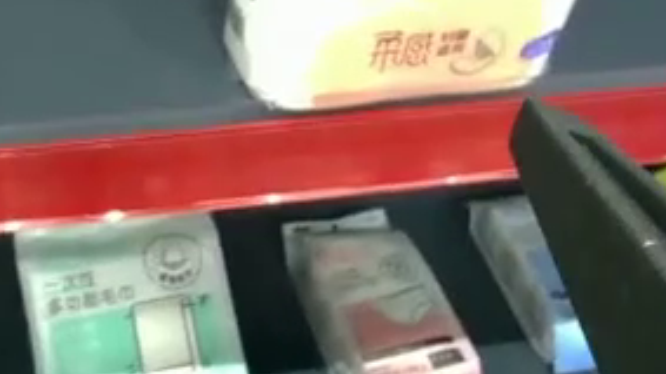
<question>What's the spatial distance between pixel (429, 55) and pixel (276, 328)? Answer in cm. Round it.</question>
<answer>43 cm</answer>
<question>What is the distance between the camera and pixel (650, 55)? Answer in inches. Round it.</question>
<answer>16 in</answer>
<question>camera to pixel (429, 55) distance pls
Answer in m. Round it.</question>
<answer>0.35 m</answer>
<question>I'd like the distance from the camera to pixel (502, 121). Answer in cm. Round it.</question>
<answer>39 cm</answer>
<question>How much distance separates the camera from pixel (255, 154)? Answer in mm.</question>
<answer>349 mm</answer>
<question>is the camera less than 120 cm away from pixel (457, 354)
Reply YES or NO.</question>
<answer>YES</answer>
